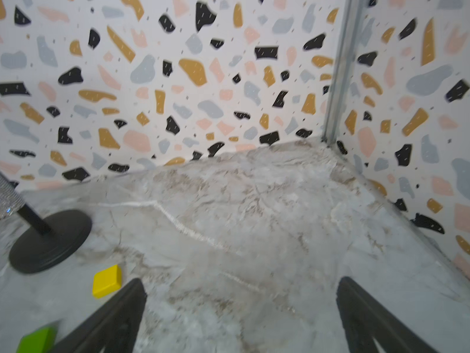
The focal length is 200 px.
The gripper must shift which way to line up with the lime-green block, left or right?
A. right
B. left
B. left
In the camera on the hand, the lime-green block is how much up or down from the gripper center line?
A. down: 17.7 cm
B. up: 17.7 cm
A. down: 17.7 cm
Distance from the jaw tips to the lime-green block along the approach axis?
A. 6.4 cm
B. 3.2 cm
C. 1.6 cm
A. 6.4 cm
